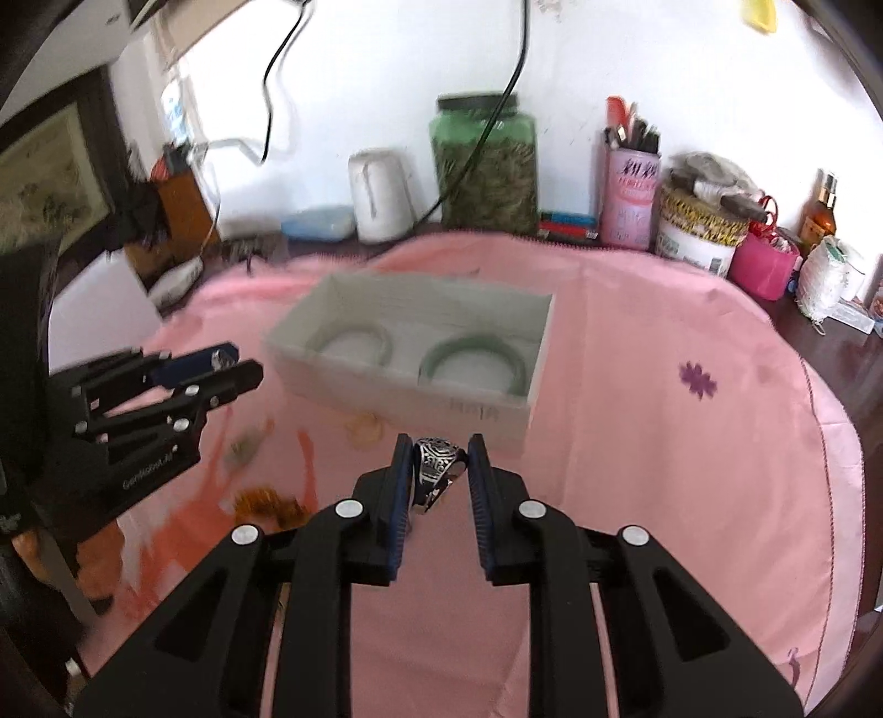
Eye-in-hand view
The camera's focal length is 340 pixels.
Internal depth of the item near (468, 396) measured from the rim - 4.4 centimeters
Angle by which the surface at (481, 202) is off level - 88°
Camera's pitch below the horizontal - 46°
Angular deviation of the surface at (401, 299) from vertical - 5°
